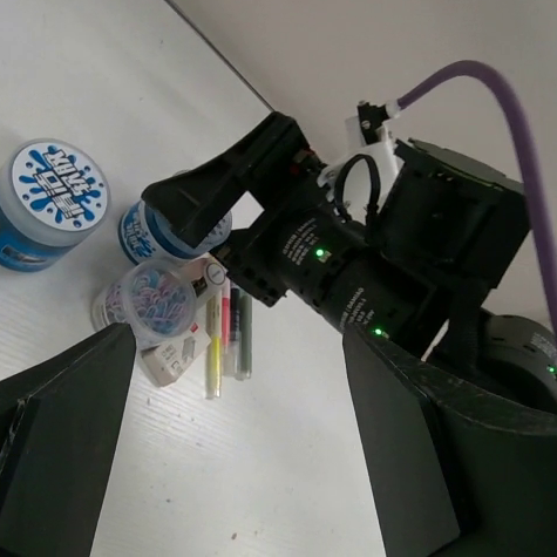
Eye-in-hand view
Prompt: side-to-side offset of the small boxed stapler at (170,358) from fingertips
A. 60 mm right
B. 60 mm left
Response: B

Prompt: Project the fingertip-to-small boxed stapler at (170,358) vector onto the approach axis: how long is it?
A. 97 mm
B. 136 mm
Response: A

